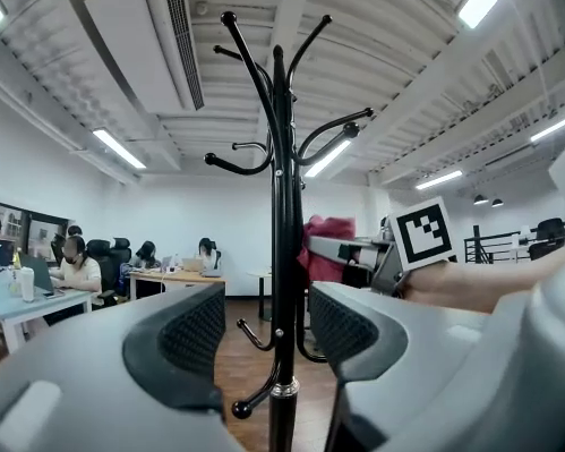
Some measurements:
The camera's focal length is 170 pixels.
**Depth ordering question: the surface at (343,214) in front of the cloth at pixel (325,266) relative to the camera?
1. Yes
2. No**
2

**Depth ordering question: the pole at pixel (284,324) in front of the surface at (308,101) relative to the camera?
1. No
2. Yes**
2

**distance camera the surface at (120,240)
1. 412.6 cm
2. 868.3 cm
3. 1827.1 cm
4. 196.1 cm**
4

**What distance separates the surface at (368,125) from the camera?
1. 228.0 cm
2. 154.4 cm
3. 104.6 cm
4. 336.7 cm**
1

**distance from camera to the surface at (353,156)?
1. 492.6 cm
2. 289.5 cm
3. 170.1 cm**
2

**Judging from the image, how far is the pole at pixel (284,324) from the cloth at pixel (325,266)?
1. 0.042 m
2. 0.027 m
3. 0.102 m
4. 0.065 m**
3

